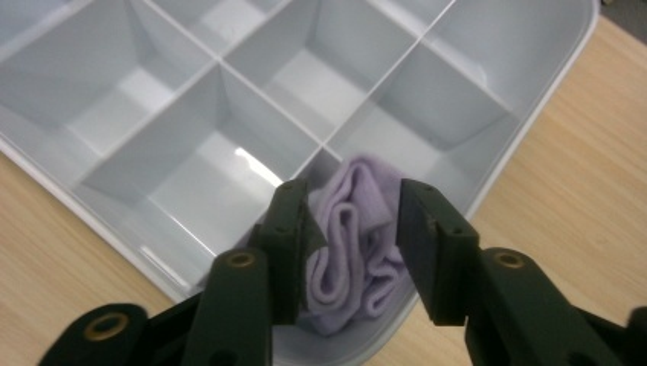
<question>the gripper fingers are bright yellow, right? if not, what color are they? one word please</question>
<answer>black</answer>
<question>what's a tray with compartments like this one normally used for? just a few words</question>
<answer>sorting and storing small items</answer>
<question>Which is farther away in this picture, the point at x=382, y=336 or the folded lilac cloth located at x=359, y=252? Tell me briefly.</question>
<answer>the folded lilac cloth located at x=359, y=252</answer>
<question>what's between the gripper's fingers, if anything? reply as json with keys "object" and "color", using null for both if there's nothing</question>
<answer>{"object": "cloth", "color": "light purple"}</answer>
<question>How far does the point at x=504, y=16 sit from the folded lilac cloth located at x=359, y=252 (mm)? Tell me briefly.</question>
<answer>Straight line: 177 mm.</answer>
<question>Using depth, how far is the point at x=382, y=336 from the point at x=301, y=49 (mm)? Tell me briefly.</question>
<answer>Around 178 mm.</answer>
